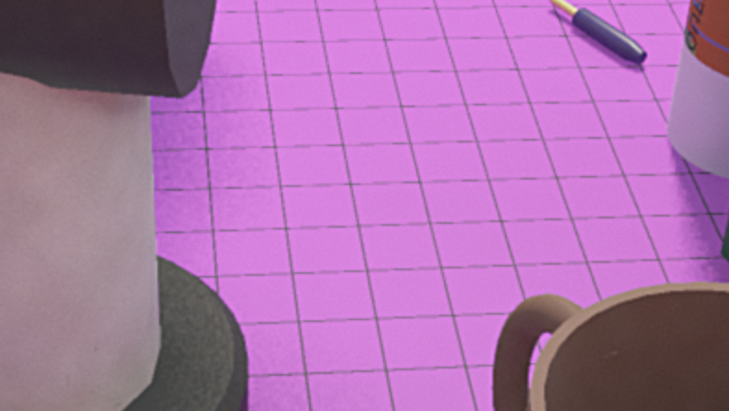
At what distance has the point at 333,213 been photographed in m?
0.576

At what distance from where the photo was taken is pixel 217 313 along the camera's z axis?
0.475 metres

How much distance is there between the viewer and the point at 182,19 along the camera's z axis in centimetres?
36.2

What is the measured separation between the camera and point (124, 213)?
0.409 metres

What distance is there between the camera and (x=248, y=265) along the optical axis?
0.550 m
